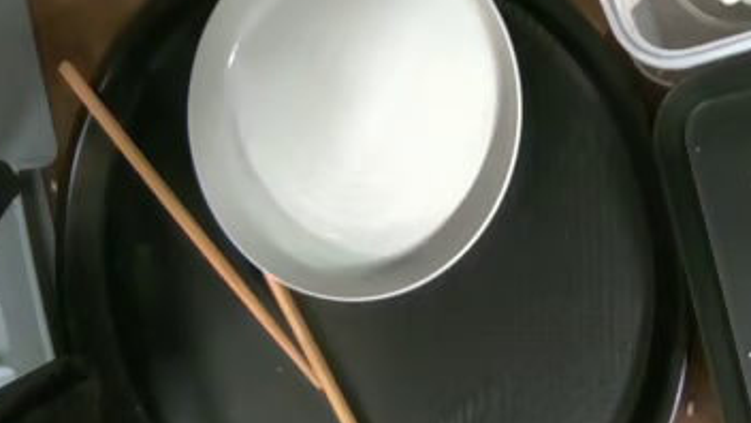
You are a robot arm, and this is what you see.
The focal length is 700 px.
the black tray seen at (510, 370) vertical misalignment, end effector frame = down by 16.2 cm
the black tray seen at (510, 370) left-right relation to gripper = right
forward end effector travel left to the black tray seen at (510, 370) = 18.1 cm
